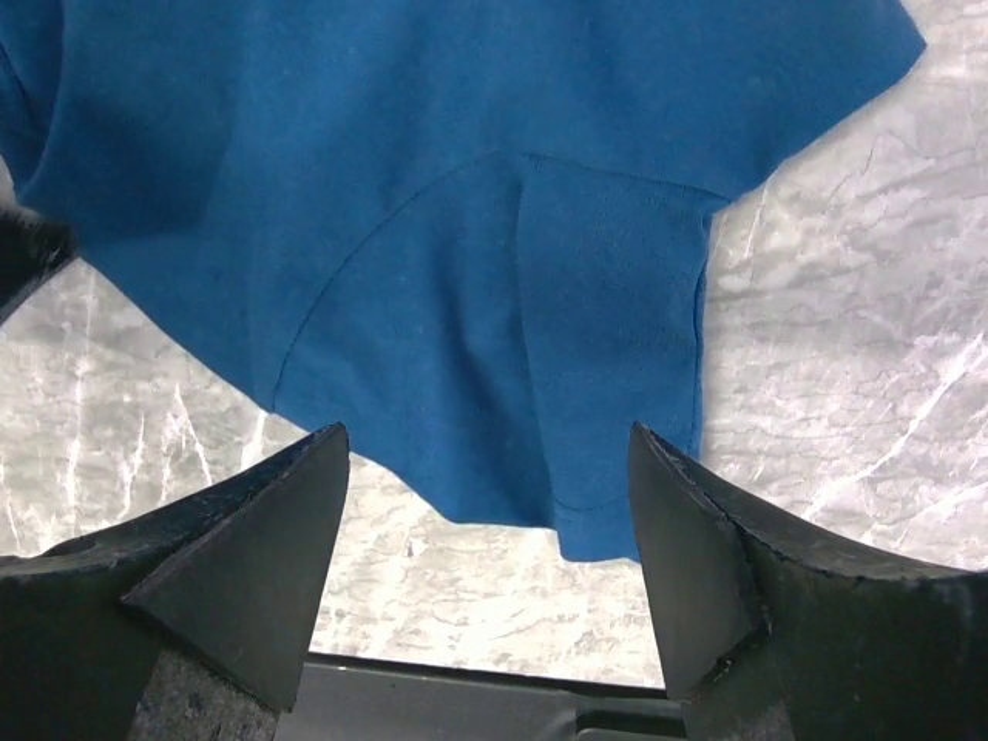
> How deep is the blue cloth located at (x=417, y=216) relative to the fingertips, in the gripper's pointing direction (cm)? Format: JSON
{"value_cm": 9.1}
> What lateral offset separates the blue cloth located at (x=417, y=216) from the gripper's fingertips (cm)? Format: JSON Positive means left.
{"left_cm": 2.6}
